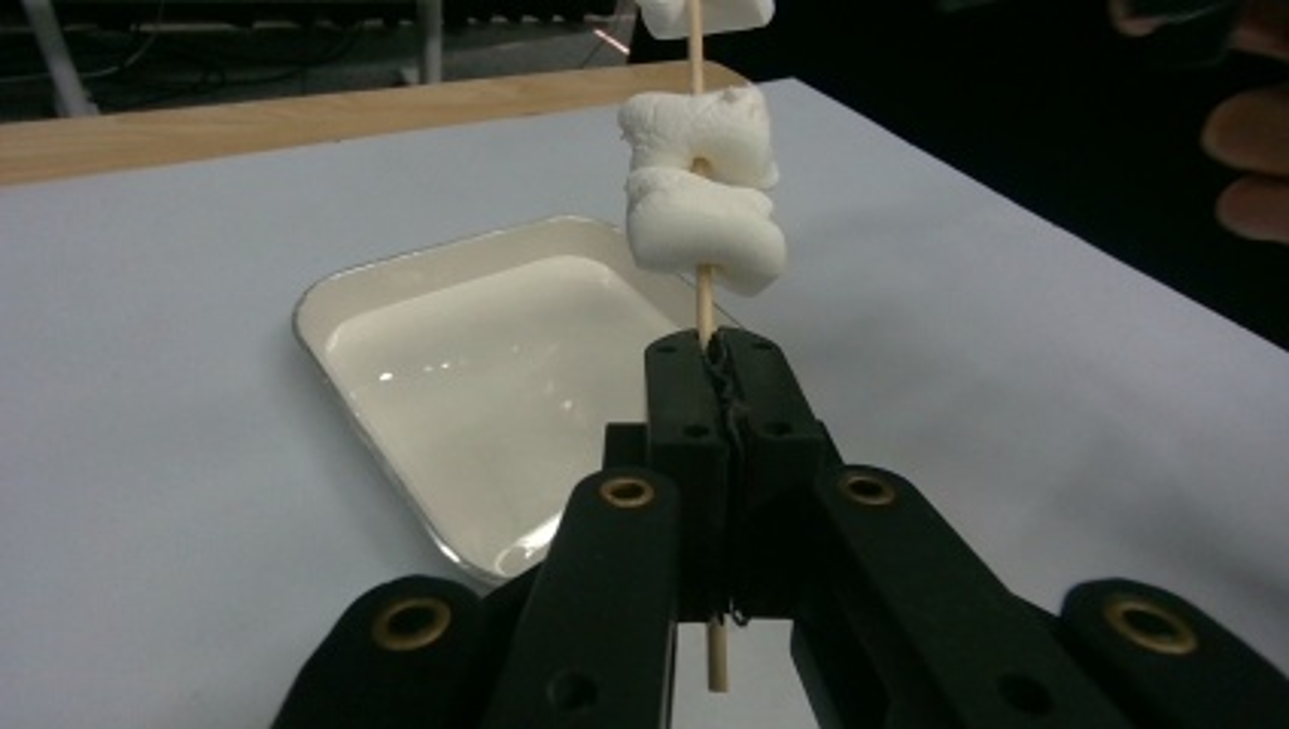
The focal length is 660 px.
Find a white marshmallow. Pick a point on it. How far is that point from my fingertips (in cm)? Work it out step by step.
Where the fingertips would meet: pixel (700, 408), depth: about 11.4 cm
White marshmallow: pixel (700, 220), depth: about 8.9 cm
Forward = object depth - fingertip depth = 8.9 - 11.4 = -2.5 cm
Right of the fingertips: about -0.2 cm
Down from the fingertips: about -2.7 cm
Total distance = sqrt(forward^2 + right^2 + down^2) = sqrt((-2.5)^2 + (-0.2)^2 + (-2.7)^2) = 3.7 cm
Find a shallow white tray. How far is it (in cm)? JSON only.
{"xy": [475, 338], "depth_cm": 26.3}
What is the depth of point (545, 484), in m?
0.221
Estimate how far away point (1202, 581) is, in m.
0.254
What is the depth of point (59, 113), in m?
1.332
